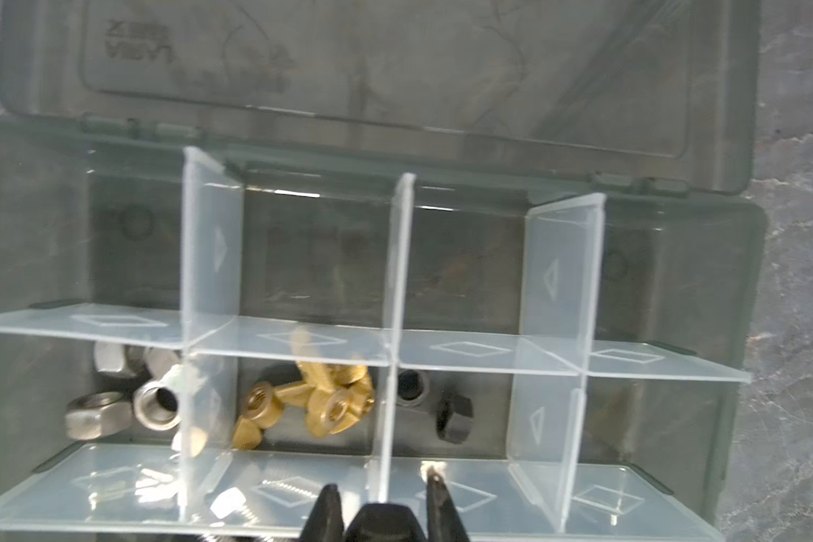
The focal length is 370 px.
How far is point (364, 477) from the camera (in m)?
0.179
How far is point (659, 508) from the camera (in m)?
0.172
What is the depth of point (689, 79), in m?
0.187
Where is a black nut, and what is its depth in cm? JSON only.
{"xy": [453, 407], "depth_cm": 17.8}
